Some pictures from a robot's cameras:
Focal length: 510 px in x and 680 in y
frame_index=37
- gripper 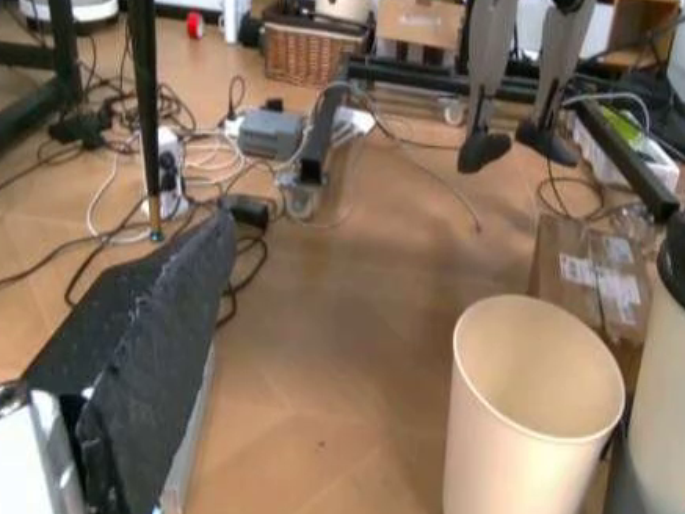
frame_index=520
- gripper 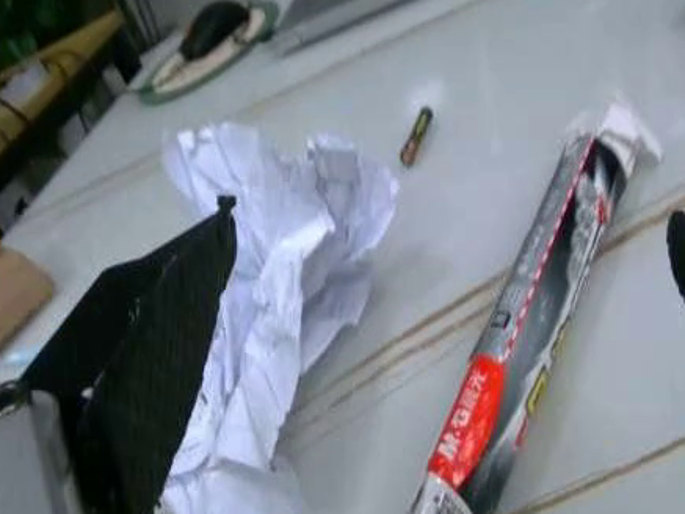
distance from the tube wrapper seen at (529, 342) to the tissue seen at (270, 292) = 11 centimetres
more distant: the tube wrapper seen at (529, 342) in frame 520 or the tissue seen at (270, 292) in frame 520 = the tissue
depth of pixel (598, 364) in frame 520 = 19 centimetres
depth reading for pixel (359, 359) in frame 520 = 24 centimetres
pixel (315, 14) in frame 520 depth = 54 centimetres
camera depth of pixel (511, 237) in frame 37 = 140 centimetres
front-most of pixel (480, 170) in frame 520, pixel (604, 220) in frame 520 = pixel (604, 220) in frame 520
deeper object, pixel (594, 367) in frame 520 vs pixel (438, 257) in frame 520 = pixel (438, 257) in frame 520
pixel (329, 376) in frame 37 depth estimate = 100 centimetres
